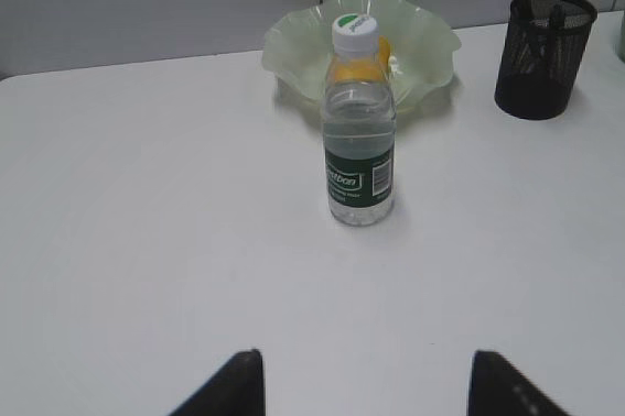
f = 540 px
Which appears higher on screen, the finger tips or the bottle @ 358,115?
The bottle @ 358,115
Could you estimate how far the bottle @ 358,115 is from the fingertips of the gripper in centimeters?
About 30.5 cm
